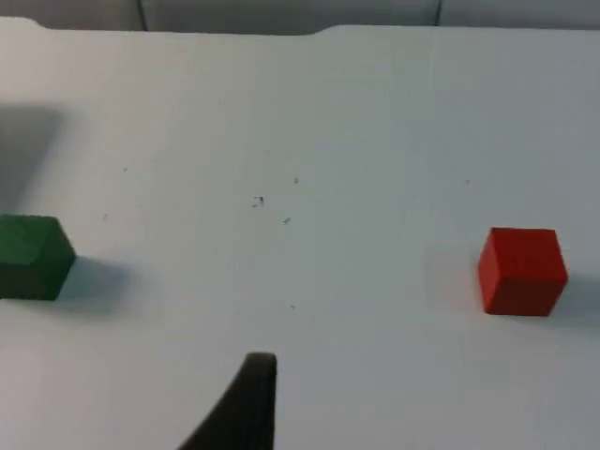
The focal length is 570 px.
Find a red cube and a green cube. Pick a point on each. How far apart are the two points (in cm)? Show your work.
Red cube: pixel (522, 270), depth ≈ 41.7 cm
Green cube: pixel (35, 256), depth ≈ 44.0 cm
Gap across the image ≈ 36.4 cm
Depth gap = 44.0 - 41.7 = 2.3 cm
Distance = √(gap across the image² + depth gap²) = √(36.4² + 2.3²) = 36.5 cm
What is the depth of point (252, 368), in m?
0.106
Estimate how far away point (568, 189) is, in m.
0.540
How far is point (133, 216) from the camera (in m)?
0.535
